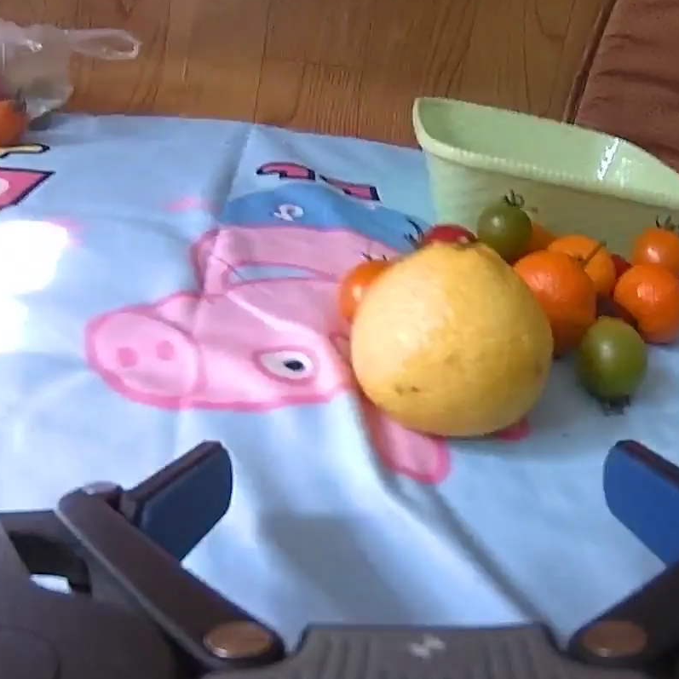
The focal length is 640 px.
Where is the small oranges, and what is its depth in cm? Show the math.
Location: (558, 290)
Edge pixels: (540, 252), (582, 334)
Apparent span = sqrt((582 - 540)^2 + (334 - 252)^2) = 92 px
Actual span: about 3.7 cm
Depth = focal length * actual span / apparent span = 640 * 3.7 / 92 = 25.7 cm
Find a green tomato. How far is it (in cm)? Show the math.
Location: (612, 358)
Edge pixels: (587, 393), (634, 328)
Apparent span = sqrt((634 - 587)^2 + (393 - 328)^2) = 80 px
Actual span: about 3.1 cm
Depth = focal length * actual span / apparent span = 640 * 3.1 / 80 = 24.8 cm
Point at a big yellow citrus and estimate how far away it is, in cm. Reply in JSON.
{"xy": [451, 341], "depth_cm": 18.1}
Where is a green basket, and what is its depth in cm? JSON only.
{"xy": [548, 181], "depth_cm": 30.9}
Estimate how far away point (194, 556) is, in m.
0.144
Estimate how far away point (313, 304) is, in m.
0.256
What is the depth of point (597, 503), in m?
0.192
